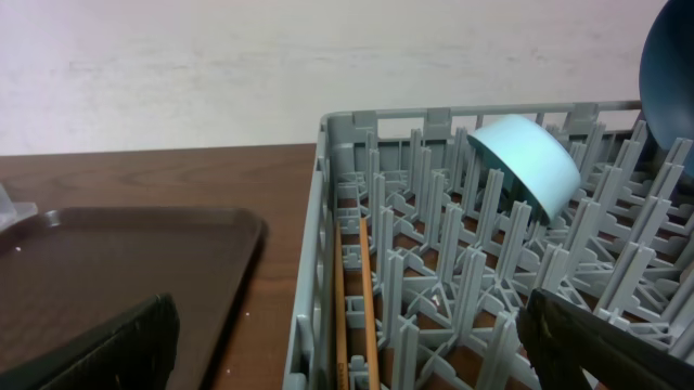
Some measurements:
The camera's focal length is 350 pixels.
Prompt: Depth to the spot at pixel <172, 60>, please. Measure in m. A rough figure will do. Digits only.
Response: 0.54

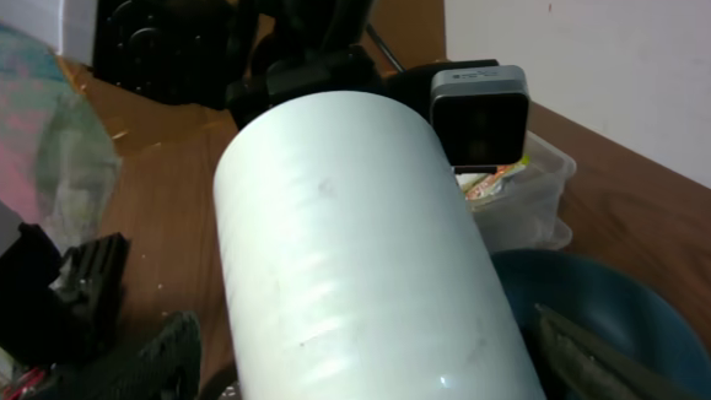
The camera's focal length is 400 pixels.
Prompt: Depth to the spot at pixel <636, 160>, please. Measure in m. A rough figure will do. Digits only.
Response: 0.55

